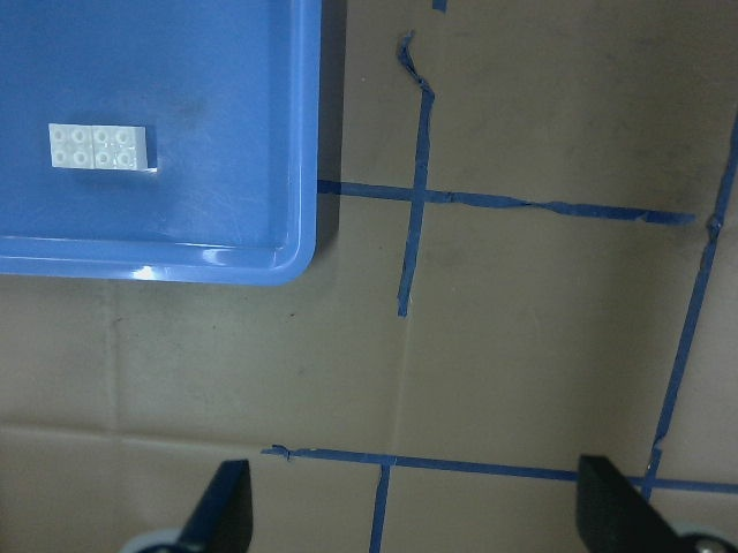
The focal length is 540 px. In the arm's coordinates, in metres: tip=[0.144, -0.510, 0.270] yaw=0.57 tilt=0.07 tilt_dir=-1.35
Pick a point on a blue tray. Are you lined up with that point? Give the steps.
Blue tray: at (216, 75)
Going straight down, the gripper lands at: (395, 284)
Gap right in the image ≈ -0.131 m
Gap up in the image ≈ 0.166 m
Image right, in the arm's axes = (cos(yaw), sin(yaw)) = (cos(0.57), sin(0.57)) = (0.842, 0.540)
Image up, in the arm's axes = (-sin(yaw), cos(yaw)) = (-0.540, 0.842)
Move = gap right × image right + gap up × image up = -0.131 × (0.842, 0.540) + 0.166 × (-0.540, 0.842) = (-0.200, 0.069) m
Goal = tip + move = (0.144, -0.510) + (-0.200, 0.069) = (-0.056, -0.441) m
Distance to move = √((-0.200)² + 0.069²) = 0.212 m
Lined up (within 0.02 m)? 0.212 ≥ 0.02, so no
